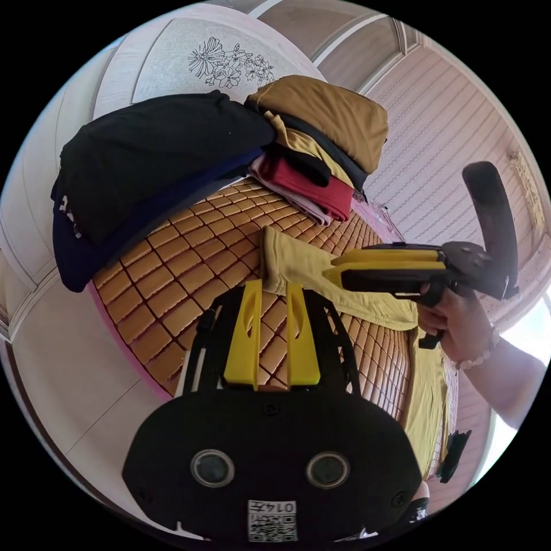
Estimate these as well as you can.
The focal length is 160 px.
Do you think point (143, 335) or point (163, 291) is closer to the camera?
Should be point (143, 335).
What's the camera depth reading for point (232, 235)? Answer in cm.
That's 23.8 cm.
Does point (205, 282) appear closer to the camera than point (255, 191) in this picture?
yes
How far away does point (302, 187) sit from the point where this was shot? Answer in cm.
The camera is 30.6 cm from point (302, 187).
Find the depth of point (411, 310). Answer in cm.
Depth: 45.1 cm.
